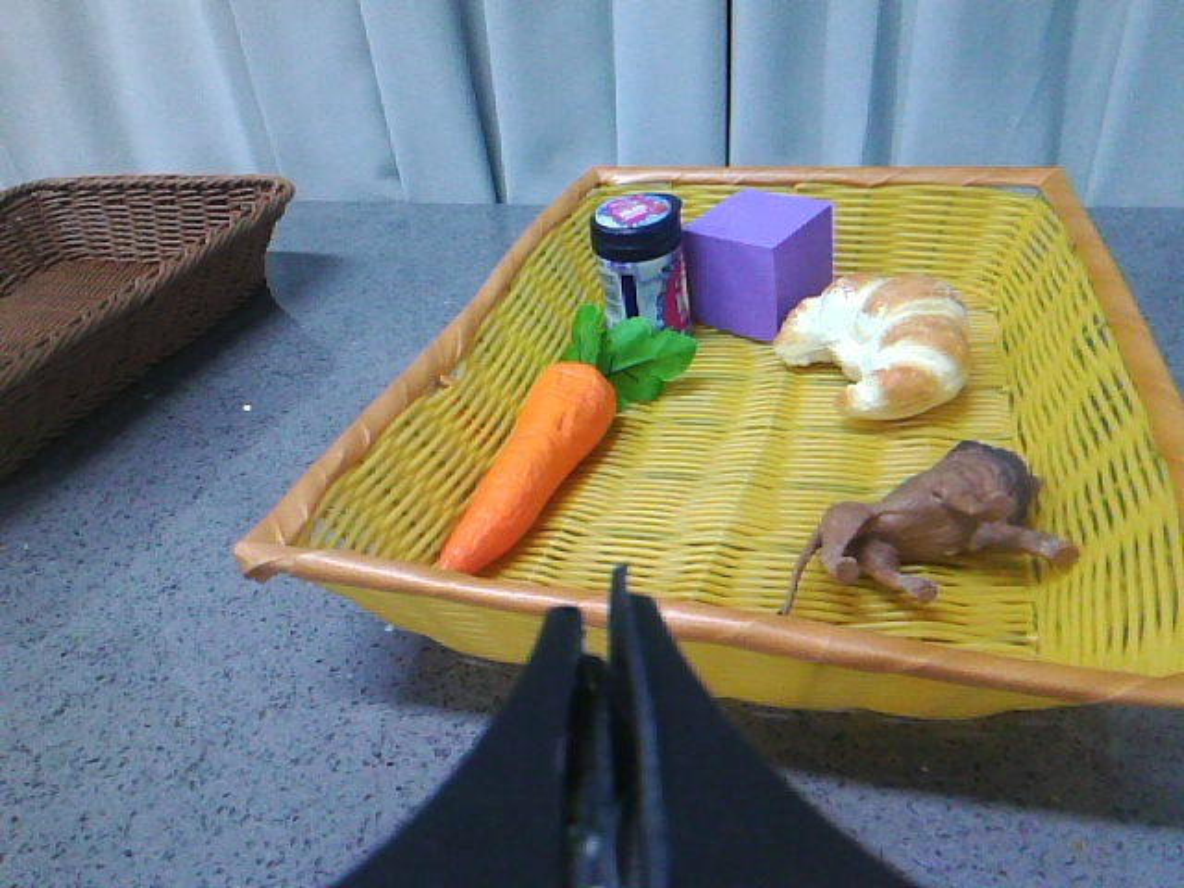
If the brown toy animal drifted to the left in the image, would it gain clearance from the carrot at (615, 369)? no
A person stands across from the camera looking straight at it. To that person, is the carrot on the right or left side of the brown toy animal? right
